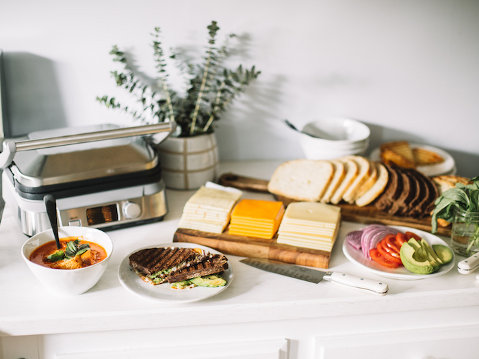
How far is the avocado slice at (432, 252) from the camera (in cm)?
102.7
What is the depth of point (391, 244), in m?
1.04
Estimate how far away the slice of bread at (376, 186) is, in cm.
129.9
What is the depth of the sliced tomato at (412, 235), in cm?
109.3
